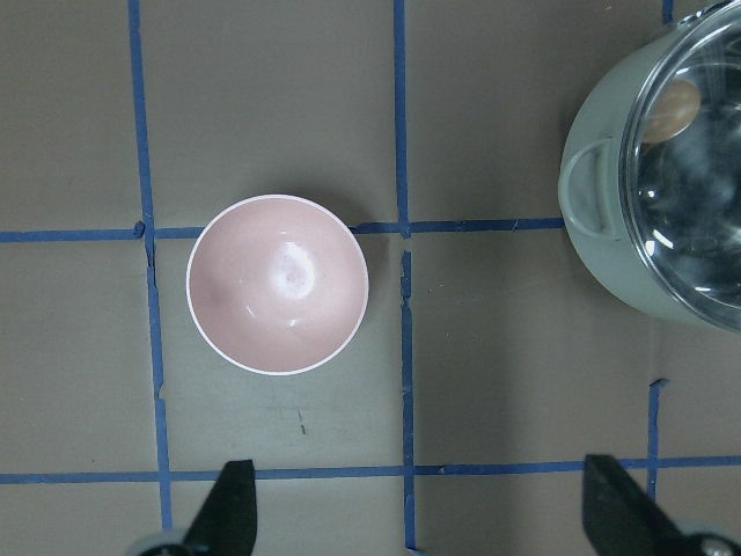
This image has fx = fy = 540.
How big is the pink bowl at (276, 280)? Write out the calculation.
Actual span ~ 14.5 cm
Edge pixels: (186, 284), (367, 284)
Span in pixels = 367 - 186 = 181 px
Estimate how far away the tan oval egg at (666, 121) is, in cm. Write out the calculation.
Actual span ~ 5.5 cm
Edge pixels: (652, 142), (693, 84)
Span in pixels = sqrt((693 - 652)**2 + (142 - 84)**2) = 71 px
Distance = focal length * actual span / span in pixels = 540 * 5.5 / 71 = 41.8 cm
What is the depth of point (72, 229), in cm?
49.9
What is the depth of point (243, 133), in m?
0.49
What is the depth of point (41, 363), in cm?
51.3
